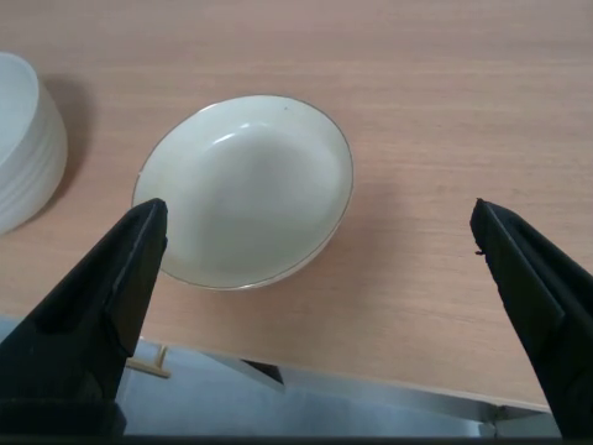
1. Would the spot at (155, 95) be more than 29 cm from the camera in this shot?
yes
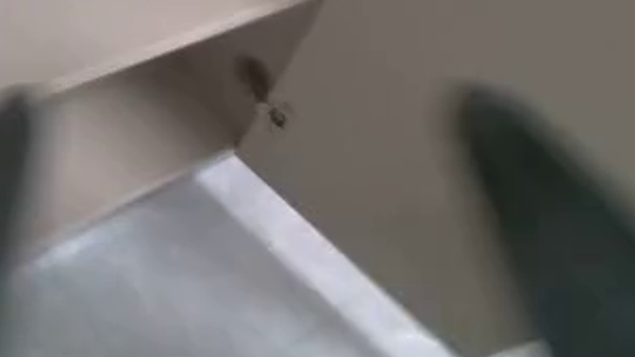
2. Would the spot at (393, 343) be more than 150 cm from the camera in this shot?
no
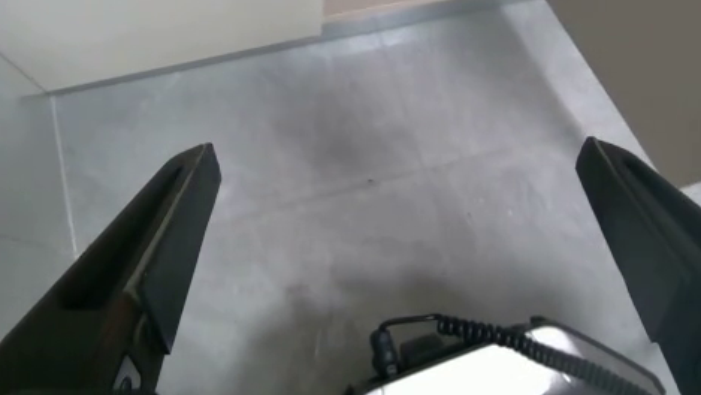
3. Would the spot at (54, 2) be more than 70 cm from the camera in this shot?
no
